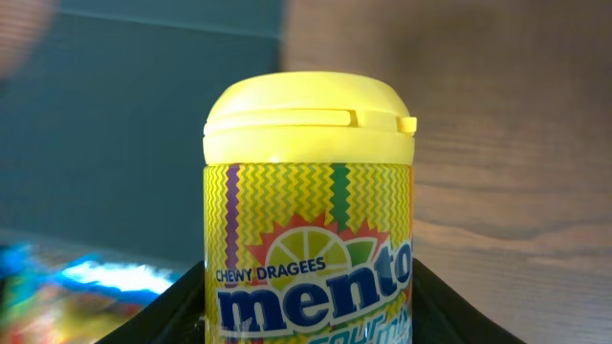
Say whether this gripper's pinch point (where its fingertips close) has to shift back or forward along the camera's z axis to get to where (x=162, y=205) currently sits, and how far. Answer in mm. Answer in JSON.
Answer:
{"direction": "forward", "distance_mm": 99}

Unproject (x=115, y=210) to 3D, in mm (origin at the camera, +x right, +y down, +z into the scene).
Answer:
(-118, 25, 193)

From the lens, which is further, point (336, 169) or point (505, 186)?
point (505, 186)

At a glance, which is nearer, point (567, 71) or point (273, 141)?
point (273, 141)

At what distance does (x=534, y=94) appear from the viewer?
0.23 meters

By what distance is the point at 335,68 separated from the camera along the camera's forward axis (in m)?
0.24

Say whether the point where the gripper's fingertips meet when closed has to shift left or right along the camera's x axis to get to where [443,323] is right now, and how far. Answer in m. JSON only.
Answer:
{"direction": "right", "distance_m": 0.032}

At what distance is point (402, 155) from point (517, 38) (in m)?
0.22

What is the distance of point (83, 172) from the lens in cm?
20.2

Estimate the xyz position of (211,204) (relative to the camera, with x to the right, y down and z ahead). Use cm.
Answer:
(-2.2, 0.8, 7.5)

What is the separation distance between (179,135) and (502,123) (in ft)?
0.78

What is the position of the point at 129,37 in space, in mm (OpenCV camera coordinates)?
(-137, -105, 244)

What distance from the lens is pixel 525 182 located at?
23.4 centimetres

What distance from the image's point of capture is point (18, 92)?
0.23 m

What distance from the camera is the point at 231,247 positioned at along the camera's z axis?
0.225 ft

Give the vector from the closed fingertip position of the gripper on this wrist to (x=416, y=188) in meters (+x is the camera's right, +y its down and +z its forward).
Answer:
(0.089, -0.021, 0.147)

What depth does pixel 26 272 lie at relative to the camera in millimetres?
235

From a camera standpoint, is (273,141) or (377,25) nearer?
(273,141)

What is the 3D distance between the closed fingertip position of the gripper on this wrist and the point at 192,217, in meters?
0.12

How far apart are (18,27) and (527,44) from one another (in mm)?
413

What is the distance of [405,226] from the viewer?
76 mm

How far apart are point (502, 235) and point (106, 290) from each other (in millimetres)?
304

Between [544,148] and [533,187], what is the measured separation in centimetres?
3.0

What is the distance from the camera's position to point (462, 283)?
0.24 meters
